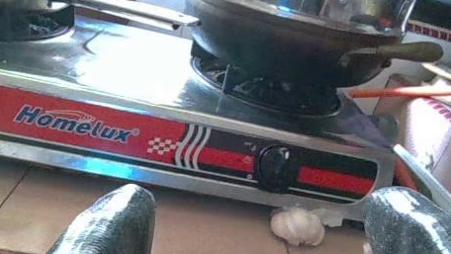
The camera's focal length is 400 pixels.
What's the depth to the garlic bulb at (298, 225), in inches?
15.7 inches
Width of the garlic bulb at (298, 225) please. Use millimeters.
54 millimeters
